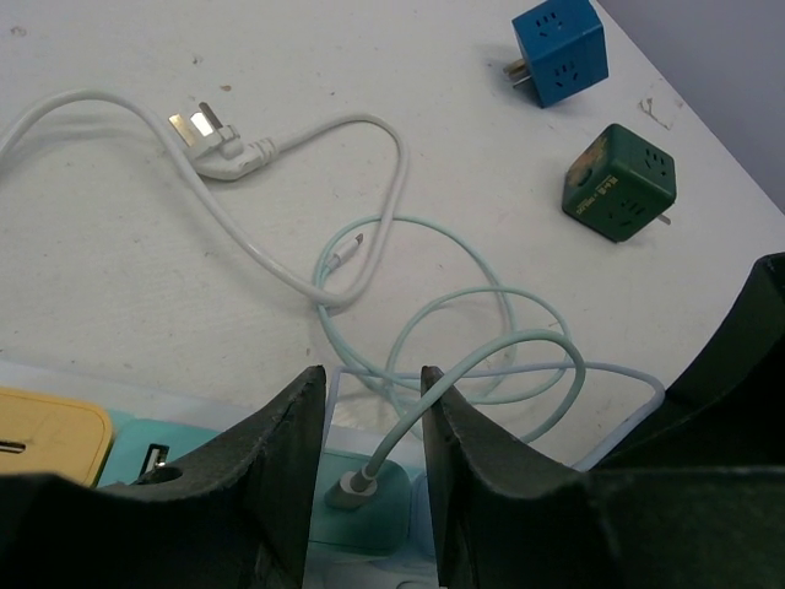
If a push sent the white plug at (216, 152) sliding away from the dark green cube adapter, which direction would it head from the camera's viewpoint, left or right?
left
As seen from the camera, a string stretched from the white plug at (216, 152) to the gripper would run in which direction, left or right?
right
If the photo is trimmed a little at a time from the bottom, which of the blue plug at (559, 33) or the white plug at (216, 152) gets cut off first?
the white plug
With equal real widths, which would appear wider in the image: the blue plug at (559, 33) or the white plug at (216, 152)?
the white plug
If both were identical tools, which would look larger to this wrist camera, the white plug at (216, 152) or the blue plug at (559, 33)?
the white plug
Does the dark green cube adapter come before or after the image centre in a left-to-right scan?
after
